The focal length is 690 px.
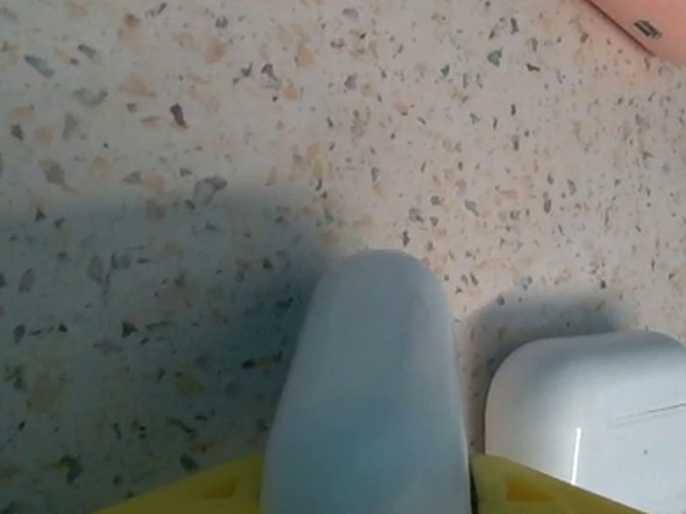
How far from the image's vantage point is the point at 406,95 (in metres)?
0.129

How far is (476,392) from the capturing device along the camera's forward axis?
13.8 cm

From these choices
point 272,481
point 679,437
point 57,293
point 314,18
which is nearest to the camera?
point 272,481

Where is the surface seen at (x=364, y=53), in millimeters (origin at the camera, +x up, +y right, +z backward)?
(37, 4, -123)

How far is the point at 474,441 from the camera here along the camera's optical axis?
138mm

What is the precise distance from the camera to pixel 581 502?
0.072m

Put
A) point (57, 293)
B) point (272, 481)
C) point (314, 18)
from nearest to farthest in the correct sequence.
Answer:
point (272, 481) → point (57, 293) → point (314, 18)

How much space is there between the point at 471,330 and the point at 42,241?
8.2cm

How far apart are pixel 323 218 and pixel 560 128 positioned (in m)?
0.068

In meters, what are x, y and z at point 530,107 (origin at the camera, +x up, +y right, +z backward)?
(0.033, 0.041, -0.148)

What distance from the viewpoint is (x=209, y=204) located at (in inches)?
4.22

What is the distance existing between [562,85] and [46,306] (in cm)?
11.8

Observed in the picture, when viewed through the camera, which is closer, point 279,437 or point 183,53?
point 279,437

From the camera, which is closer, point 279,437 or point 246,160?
point 279,437

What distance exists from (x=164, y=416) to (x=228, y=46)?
2.29 inches

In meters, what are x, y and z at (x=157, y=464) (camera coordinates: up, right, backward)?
(-0.031, -0.028, -0.103)

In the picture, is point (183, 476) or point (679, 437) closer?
point (183, 476)

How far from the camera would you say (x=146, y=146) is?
3.99 inches

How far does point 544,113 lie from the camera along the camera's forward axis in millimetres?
151

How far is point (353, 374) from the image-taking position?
0.246 ft

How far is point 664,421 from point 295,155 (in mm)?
94

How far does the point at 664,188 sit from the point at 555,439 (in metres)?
0.087

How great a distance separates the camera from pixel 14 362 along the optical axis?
0.301 feet
